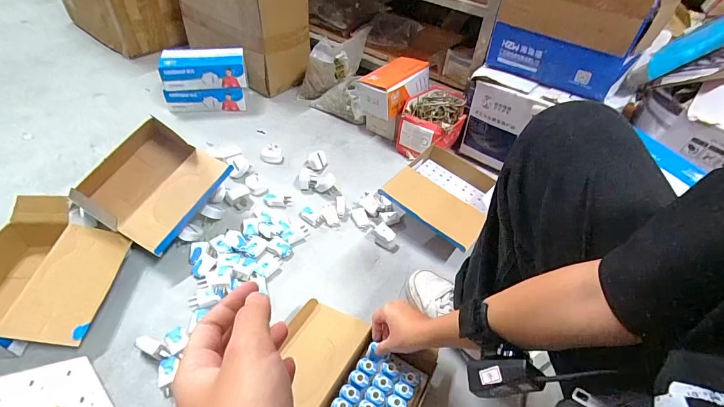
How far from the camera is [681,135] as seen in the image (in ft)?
2.245

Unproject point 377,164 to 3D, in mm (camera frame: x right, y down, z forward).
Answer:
(39, -102, 969)

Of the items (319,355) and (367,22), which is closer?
(319,355)

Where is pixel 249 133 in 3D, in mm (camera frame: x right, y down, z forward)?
(-311, -193, 1018)

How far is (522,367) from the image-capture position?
0.343m

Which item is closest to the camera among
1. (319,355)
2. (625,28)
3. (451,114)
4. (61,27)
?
(319,355)

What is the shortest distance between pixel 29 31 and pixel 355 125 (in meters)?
1.111

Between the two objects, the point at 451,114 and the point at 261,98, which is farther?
the point at 261,98

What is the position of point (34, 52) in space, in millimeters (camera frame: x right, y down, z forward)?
(-995, -460, 1123)

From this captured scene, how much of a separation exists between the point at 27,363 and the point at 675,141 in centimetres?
116.6

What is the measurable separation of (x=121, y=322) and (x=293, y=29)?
2.719 feet

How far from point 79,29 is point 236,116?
2.258 ft

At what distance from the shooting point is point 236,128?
1.023 metres

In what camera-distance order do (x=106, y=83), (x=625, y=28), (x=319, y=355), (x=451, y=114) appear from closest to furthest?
(x=319, y=355), (x=625, y=28), (x=451, y=114), (x=106, y=83)

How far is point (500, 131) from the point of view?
2.873 feet

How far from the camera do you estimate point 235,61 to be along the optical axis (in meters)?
0.984

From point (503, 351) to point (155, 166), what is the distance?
29.67 inches

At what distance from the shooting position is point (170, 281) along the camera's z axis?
0.681 meters

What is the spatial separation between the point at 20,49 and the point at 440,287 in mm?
1412

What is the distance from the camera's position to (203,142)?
95.3 centimetres

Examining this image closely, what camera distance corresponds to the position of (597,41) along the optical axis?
26.65 inches

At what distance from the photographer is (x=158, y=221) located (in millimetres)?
686

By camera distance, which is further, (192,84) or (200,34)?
(200,34)
